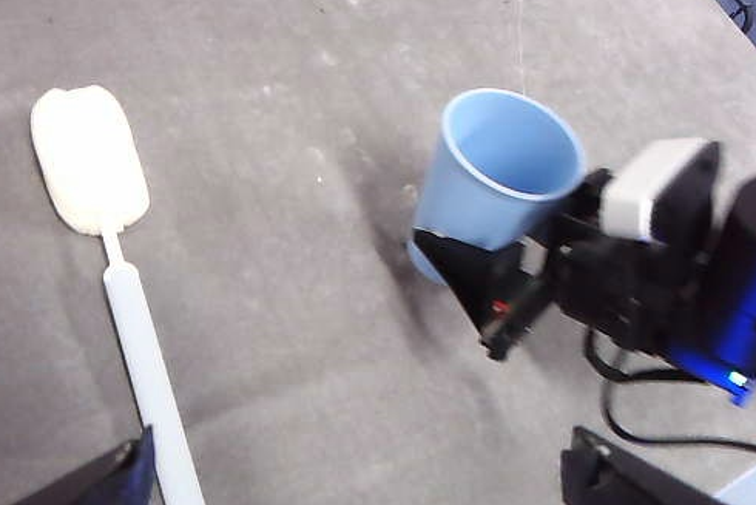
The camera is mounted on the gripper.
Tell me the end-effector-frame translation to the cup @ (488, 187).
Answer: 6.7cm right; 0.3cm up; 25.5cm forward.
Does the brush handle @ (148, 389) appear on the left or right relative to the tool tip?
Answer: Left.
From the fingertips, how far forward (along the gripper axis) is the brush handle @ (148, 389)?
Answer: 21.5cm.
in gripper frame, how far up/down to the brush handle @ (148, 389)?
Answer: 9.6cm down.
